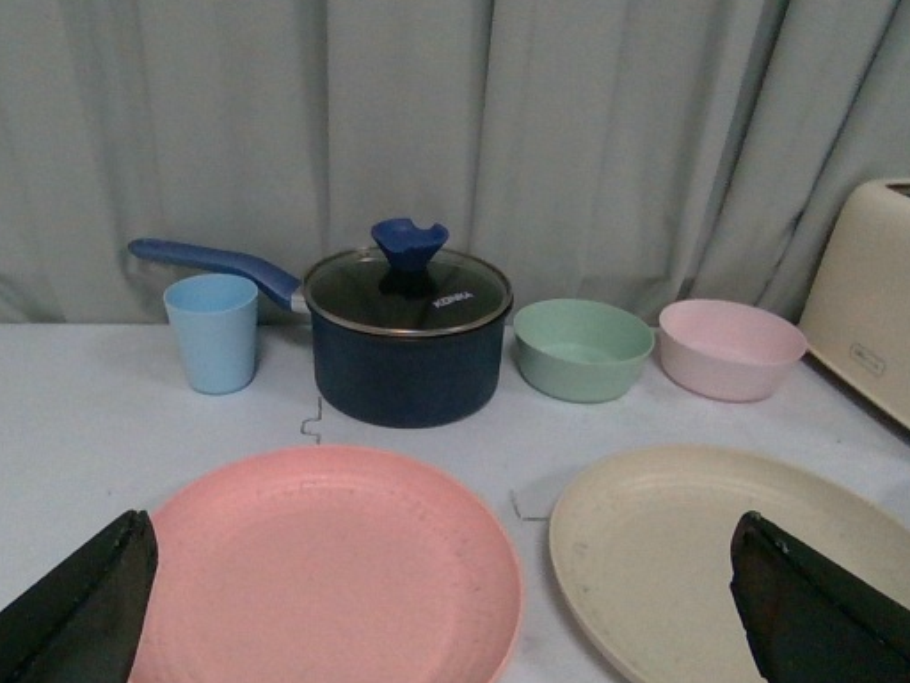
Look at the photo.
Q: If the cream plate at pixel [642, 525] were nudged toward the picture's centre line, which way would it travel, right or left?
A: left
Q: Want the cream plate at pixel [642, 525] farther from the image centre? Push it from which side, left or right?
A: left
